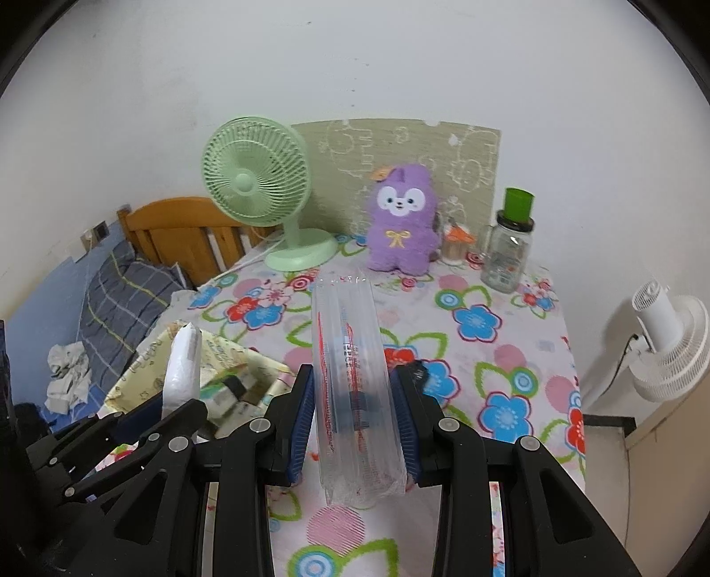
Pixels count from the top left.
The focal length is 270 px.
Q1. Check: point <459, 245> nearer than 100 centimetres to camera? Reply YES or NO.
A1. YES.

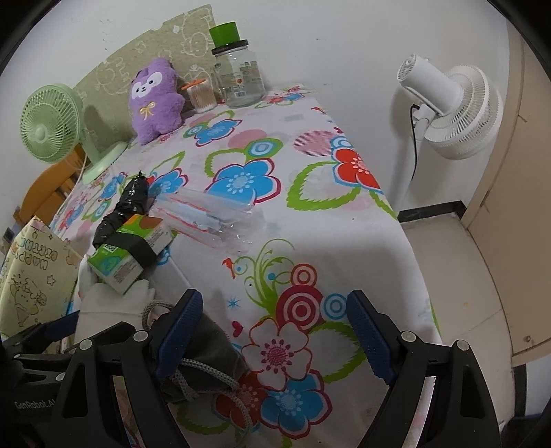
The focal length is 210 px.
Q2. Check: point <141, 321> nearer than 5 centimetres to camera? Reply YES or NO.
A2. NO.

